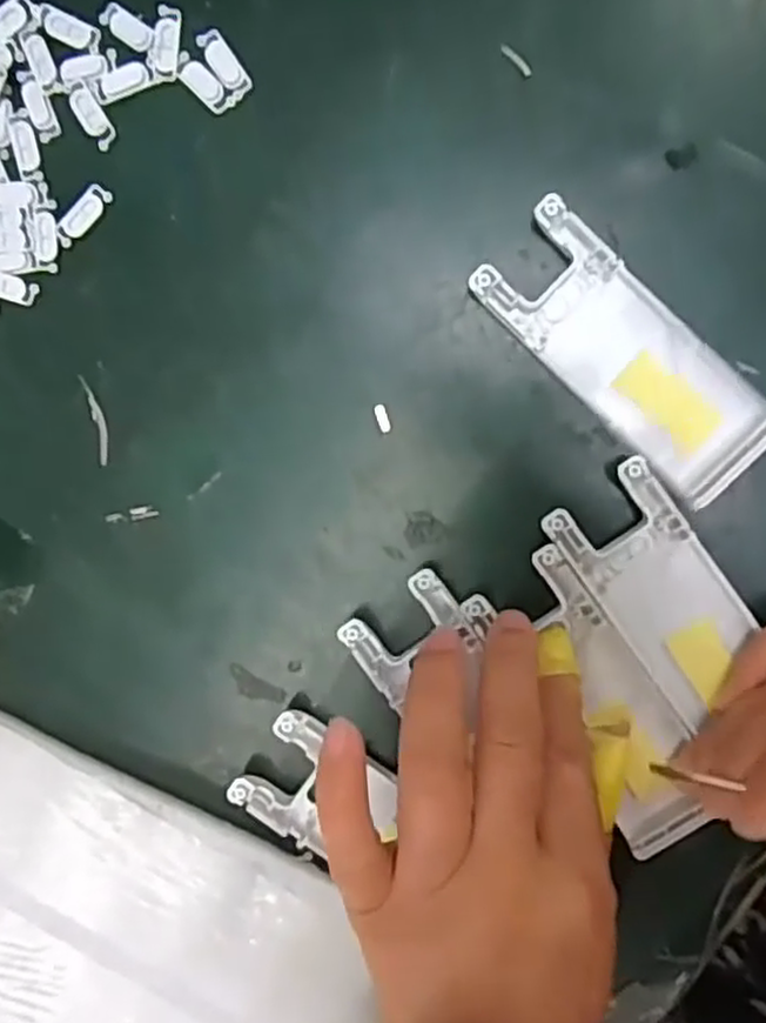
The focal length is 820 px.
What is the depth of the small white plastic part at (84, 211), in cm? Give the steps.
Edges: (109, 191), (61, 245)
True size ~ 2.5 cm
Size in the image = sqrt((109 - 61)**2 + (245 - 191)**2) = 72 px
Distance = focal length * true size / size in the image = 820 * 2.5 / 72 = 28.5 cm
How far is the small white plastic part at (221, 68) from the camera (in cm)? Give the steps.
Edges: (199, 34), (242, 98)
True size ~ 2.6 cm
Size in the image = sqrt((242 - 199)**2 + (98 - 34)**2) = 77 px
Distance = focal length * true size / size in the image = 820 * 2.6 / 77 = 27.7 cm
